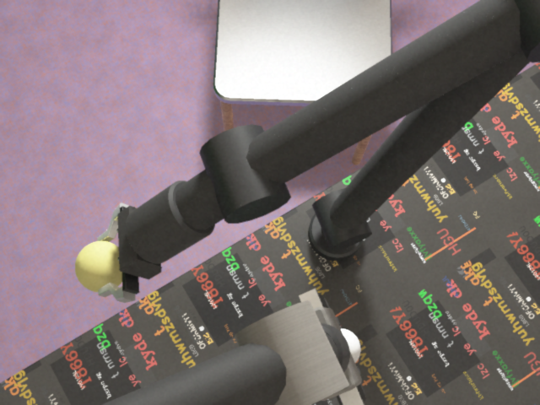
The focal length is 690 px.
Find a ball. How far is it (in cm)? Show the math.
Position in the image: (98, 266)
Endpoints: (94, 242), (100, 288)
Apparent span = sqrt((100 - 94)^2 + (288 - 242)^2) = 46 px
Actual span: about 4.9 cm
Depth = focal length * actual span / apparent span = 690 * 4.9 / 46 = 73.5 cm
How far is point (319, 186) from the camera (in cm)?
209.6
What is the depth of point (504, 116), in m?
1.17
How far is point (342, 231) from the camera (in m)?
0.98
